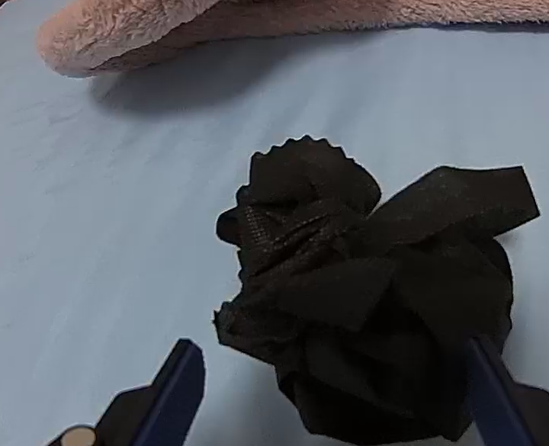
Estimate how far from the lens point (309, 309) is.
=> It's 0.120 m away.
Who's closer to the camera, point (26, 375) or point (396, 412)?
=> Closer: point (396, 412)
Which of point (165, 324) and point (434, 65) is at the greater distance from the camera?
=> Point (434, 65) is further away.
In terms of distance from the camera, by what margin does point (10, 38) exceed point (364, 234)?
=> About 0.396 m further away.
